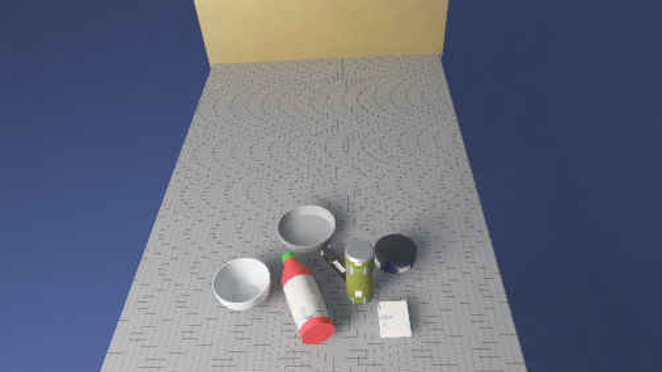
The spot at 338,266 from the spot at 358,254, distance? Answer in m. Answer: 0.134 m
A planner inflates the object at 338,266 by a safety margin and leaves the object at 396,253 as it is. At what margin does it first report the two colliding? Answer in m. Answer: 0.056 m
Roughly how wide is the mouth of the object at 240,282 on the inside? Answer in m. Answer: 0.106 m
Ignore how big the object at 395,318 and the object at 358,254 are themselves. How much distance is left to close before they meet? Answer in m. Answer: 0.017 m
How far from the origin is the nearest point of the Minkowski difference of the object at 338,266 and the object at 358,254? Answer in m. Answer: 0.014 m
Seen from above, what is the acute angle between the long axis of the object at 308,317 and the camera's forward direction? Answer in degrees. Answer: 16 degrees
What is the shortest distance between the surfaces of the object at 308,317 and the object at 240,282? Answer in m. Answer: 0.021 m
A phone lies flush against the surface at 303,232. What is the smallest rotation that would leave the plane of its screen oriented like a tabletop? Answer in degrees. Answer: 0 degrees
